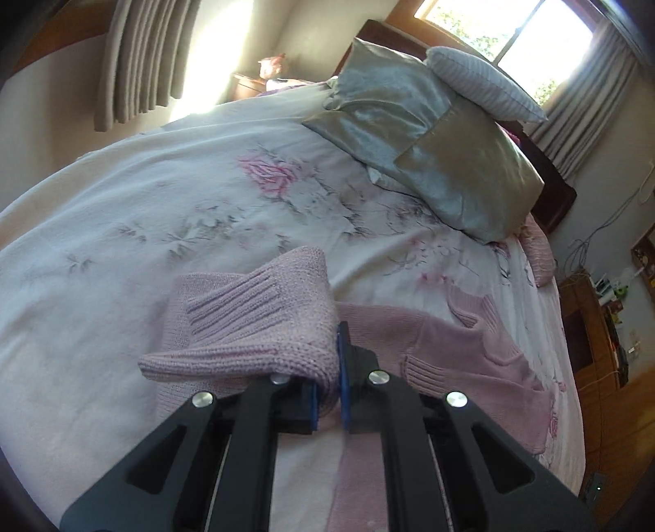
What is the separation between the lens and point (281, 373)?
0.082 m

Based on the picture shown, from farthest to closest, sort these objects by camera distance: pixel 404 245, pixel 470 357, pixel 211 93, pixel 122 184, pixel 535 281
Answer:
pixel 211 93 → pixel 535 281 → pixel 404 245 → pixel 470 357 → pixel 122 184

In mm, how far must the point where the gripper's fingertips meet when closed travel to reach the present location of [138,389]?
171

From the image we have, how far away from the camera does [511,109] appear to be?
45.7 cm

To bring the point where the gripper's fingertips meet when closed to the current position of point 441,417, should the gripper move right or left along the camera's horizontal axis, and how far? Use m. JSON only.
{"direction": "right", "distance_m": 0.035}

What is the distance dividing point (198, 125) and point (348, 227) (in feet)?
1.152

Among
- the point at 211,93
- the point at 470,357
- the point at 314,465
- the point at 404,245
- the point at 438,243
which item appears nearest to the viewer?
the point at 314,465

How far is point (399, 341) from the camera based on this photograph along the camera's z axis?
31.1 cm

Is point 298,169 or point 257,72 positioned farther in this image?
point 257,72

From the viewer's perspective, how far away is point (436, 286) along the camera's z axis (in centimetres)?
41.4

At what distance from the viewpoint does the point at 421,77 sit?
50.7 centimetres

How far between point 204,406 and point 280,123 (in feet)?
1.909

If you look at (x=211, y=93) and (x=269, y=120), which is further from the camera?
(x=211, y=93)

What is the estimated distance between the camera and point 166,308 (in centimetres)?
19.4

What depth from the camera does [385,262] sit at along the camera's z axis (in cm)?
38.0

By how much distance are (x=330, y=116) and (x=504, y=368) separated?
68.3 centimetres

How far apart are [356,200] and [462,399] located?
1.514 feet

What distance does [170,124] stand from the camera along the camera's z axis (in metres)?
0.348

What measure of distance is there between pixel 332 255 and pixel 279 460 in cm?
26.1

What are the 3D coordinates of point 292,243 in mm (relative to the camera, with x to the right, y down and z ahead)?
(-46, -33, 316)

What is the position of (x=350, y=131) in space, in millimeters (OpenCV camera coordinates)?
(54, -344, 564)

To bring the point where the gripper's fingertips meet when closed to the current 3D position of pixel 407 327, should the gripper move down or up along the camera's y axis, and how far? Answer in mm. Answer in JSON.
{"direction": "down", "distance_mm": 44}

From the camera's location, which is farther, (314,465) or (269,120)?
(269,120)

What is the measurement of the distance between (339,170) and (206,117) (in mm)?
314

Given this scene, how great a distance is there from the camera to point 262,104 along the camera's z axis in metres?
0.550

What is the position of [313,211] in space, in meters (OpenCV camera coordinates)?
(-0.025, -0.092, 0.393)

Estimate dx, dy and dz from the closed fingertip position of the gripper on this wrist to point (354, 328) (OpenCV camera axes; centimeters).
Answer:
(3.0, 3.6, 16.3)
